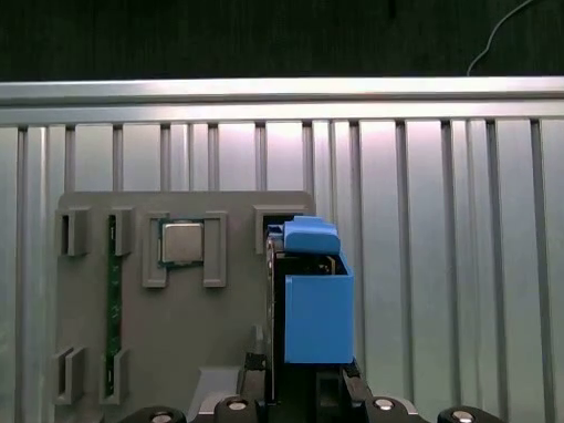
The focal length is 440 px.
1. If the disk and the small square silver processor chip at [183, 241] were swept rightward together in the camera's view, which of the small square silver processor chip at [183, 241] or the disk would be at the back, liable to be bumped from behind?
the small square silver processor chip
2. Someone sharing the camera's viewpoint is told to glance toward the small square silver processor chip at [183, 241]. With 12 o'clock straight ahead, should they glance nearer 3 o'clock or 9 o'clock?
9 o'clock
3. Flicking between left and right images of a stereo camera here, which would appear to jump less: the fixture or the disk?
the fixture
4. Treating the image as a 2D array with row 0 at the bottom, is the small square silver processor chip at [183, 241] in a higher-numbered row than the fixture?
yes
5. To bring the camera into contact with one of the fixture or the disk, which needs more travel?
the fixture
